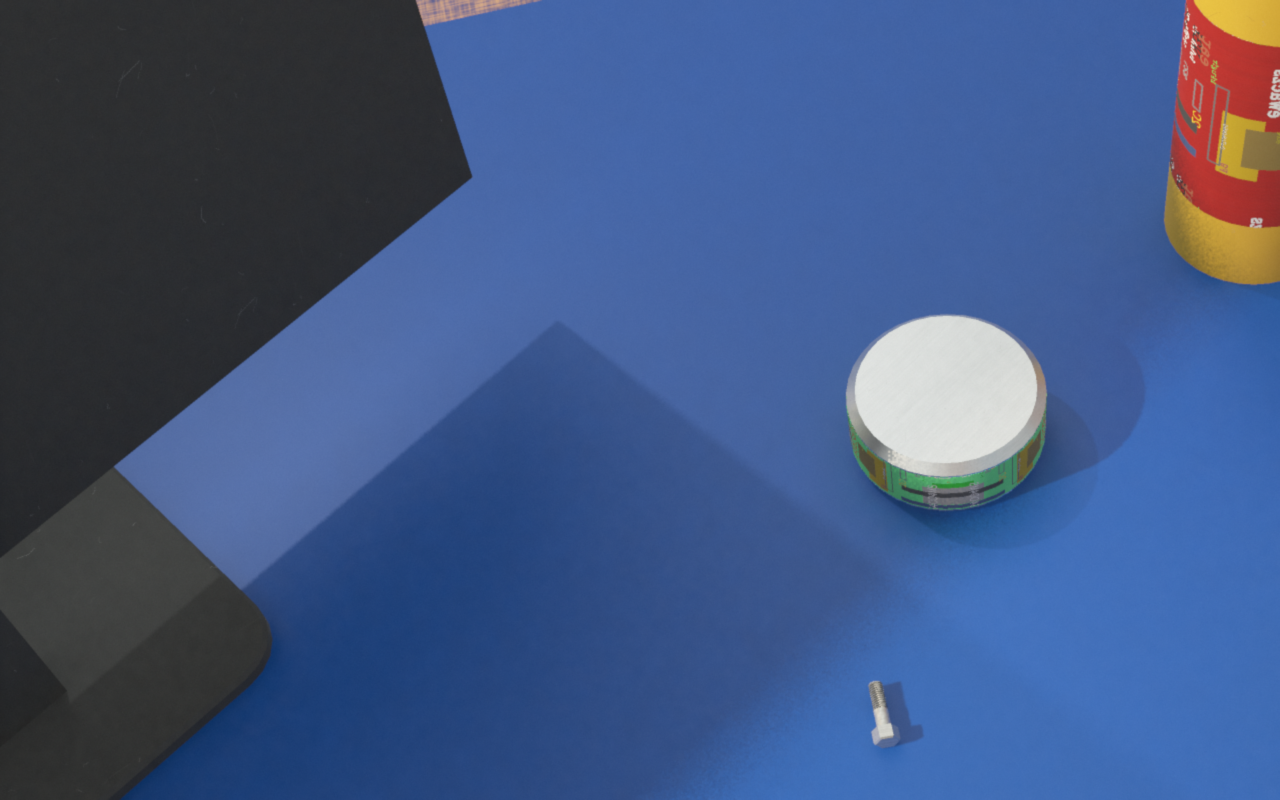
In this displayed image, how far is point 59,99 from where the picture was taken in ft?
2.37

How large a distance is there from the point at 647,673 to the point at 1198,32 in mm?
346

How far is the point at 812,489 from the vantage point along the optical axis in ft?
2.88

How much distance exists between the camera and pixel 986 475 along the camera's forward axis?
2.750 ft

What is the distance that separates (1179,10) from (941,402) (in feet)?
0.95

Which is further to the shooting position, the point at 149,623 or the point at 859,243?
the point at 859,243

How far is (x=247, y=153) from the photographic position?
0.80 meters

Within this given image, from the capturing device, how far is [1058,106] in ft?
3.23

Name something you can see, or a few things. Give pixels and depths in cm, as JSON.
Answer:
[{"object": "can", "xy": [947, 412], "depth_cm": 84.8}]

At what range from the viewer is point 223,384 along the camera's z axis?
3.150 ft

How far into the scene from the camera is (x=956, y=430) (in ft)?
2.76

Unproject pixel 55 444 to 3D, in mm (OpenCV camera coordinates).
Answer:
(-237, 18, 814)

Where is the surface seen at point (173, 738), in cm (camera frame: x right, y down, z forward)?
(-19.6, 14.2, 84.2)

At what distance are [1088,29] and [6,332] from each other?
553 millimetres

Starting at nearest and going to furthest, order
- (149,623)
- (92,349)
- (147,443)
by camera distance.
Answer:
(92,349) < (149,623) < (147,443)

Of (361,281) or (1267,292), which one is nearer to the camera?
(1267,292)

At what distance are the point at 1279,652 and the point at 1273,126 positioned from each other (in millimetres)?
214

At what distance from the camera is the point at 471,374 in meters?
0.94
